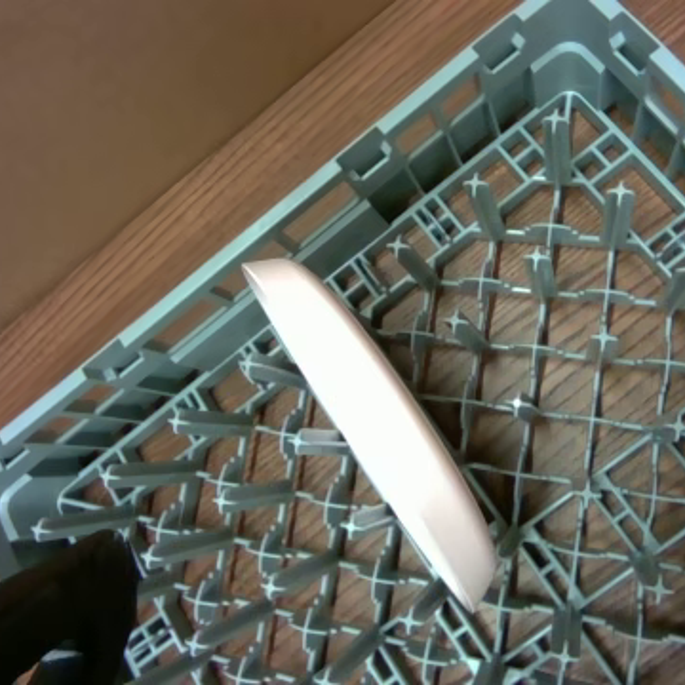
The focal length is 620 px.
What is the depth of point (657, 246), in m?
0.373
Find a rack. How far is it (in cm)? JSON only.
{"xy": [655, 381], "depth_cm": 36.1}
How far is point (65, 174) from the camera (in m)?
0.410
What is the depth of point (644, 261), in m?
0.375
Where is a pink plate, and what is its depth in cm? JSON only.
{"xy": [371, 429], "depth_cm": 20.2}
